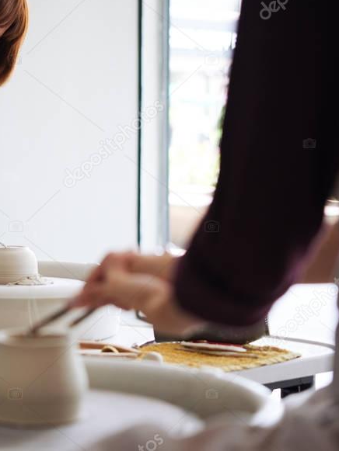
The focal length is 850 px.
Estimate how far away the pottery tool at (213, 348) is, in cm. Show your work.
Edge pixels: (180, 344), (247, 350)
Physical size across the view: about 11.9 cm
Apparent size = sqrt((247 - 180)^2 + (350 - 344)^2) = 67 px
Depth = focal length * physical size / apparent size = 850 * 11.9 / 67 = 151.0 cm
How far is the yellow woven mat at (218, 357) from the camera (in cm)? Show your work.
Edge pixels: (141, 350), (298, 354)
Physical size across the view: about 27.0 cm
Apparent size = sqrt((298 - 141)^2 + (354 - 350)^2) = 157 px
Depth = focal length * physical size / apparent size = 850 * 27.0 / 157 = 146.2 cm
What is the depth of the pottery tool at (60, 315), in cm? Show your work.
Edge pixels: (25, 334), (96, 307)
Physical size across the view: about 6.9 cm
Apparent size = sqrt((96 - 25)^2 + (334 - 307)^2) = 76 px
Depth = focal length * physical size / apparent size = 850 * 6.9 / 76 = 77.2 cm
